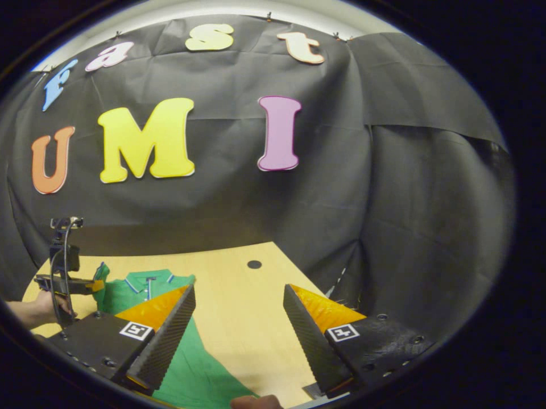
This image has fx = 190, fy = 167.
How far does the camera sit from the spot at pixel (193, 318)?
0.334 m
dist the spot at pixel (233, 294) to the spot at pixel (149, 97)?
0.779 m
Taking 0.2 m as the threshold, is the spot at pixel (233, 294) beyond it from the camera? Write 1 for yes and 0 for no.
1
In terms of distance from the camera, does the spot at pixel (149, 97) exceed the spot at pixel (314, 119)? Write 1 for yes and 0 for no.
0
Depth-wise, the spot at pixel (157, 89) or the spot at pixel (127, 300): which comes first?
the spot at pixel (127, 300)
What is the depth value of the spot at pixel (207, 158)?
0.540 m
Measure the straight-line distance from the spot at pixel (193, 318) to the spot at pixel (207, 158).
0.537 m
